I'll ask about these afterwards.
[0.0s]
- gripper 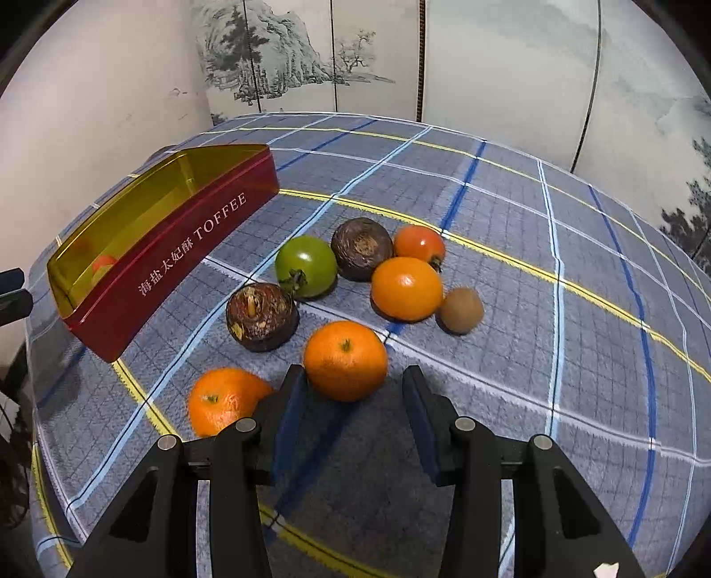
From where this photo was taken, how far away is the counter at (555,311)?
about 15.3 cm

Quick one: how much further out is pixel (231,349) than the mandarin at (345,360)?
about 3.5 cm

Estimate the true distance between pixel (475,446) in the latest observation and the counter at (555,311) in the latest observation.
about 14.3 cm

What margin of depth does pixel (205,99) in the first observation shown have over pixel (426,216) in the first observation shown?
about 102.6 cm

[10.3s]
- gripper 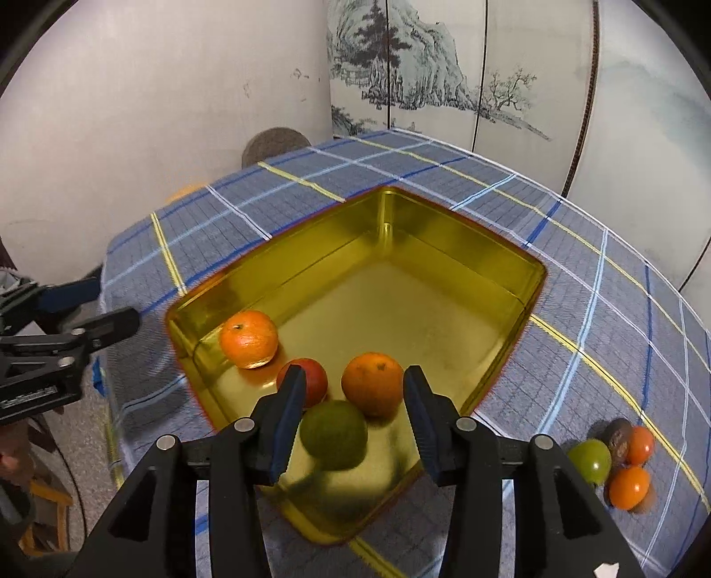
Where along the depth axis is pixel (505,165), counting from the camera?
about 79.2 cm

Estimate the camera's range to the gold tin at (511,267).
about 20.5 cm

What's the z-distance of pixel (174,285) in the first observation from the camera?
about 17.7 cm

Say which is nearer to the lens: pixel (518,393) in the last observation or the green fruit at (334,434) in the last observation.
the green fruit at (334,434) in the last observation

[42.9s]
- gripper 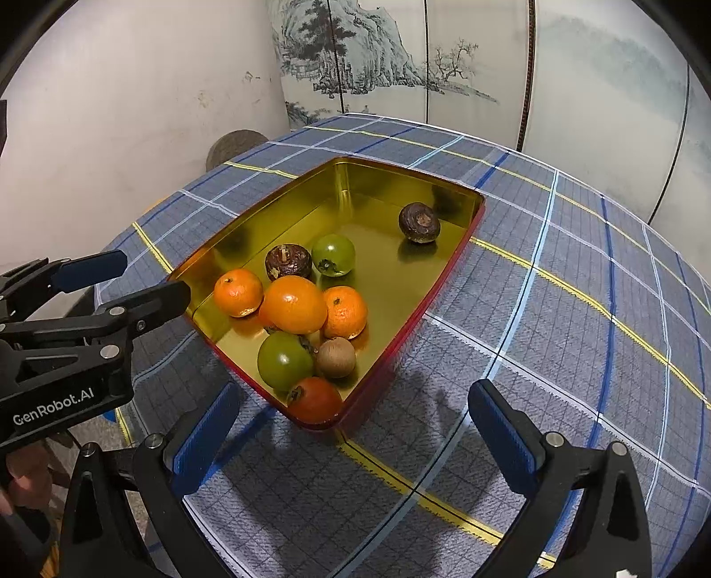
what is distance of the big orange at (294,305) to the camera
about 15.2 cm

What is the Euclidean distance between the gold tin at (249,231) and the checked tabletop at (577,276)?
about 33.3 cm

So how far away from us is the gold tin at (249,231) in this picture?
about 23.8 cm

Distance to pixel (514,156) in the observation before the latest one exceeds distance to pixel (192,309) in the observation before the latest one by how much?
about 56.4 cm

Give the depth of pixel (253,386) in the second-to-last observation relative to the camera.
about 17.3 cm

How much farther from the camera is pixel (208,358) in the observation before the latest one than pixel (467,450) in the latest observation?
4.7 cm

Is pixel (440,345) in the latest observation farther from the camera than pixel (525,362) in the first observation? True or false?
true

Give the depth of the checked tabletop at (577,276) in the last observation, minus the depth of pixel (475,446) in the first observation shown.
14.7 cm

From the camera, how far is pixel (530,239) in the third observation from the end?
about 20.2 cm

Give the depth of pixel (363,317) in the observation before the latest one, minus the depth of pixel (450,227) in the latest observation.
-5.1 cm

